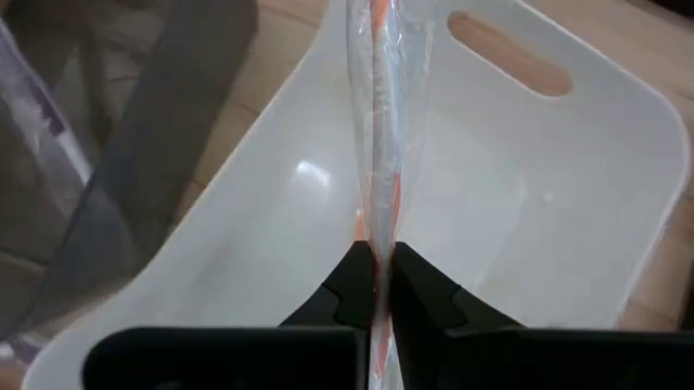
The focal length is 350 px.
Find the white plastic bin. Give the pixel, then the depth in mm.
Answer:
(564, 195), 201 mm

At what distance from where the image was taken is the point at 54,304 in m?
0.169

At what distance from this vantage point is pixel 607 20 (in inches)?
8.62

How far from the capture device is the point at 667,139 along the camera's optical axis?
0.211 meters

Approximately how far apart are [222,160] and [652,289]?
9.83 inches

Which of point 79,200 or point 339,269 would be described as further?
point 79,200

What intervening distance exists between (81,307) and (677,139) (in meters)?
0.344

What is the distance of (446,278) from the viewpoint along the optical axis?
0.262 feet

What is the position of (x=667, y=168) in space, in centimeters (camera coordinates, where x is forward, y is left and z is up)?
(20.8, -19.1, 1.7)

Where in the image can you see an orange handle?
(376, 130)

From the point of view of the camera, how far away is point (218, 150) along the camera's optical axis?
18.8 centimetres

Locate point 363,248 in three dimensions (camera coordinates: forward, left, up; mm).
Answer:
(99, -5, -15)

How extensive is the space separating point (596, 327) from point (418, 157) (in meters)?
0.135

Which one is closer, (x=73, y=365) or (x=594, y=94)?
(x=73, y=365)

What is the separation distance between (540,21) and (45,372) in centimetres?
32.9

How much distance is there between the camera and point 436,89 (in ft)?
0.666

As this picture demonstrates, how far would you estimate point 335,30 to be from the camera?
203 mm

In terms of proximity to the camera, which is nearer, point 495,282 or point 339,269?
point 339,269

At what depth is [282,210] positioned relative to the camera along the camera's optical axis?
0.609ft
